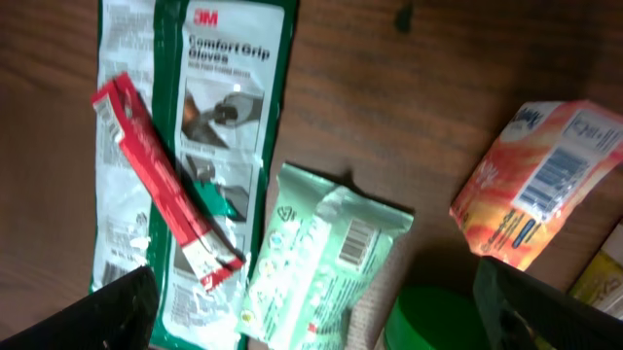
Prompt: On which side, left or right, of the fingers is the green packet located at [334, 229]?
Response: Going by the photo, right.

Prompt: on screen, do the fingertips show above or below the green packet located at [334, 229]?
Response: The fingertips appear below the green packet located at [334, 229] in the photo.

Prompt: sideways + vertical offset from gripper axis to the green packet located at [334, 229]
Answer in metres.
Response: Go 0.015 m right and 0.034 m down.

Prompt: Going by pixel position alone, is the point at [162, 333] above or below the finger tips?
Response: In the photo, the point at [162, 333] is below the finger tips.

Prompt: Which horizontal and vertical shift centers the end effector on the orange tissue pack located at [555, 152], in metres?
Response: Jog 0.098 m right and 0.027 m up.

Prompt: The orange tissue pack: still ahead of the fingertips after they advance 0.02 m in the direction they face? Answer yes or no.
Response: Yes

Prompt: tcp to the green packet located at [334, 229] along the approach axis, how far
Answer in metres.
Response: 0.081 m more.

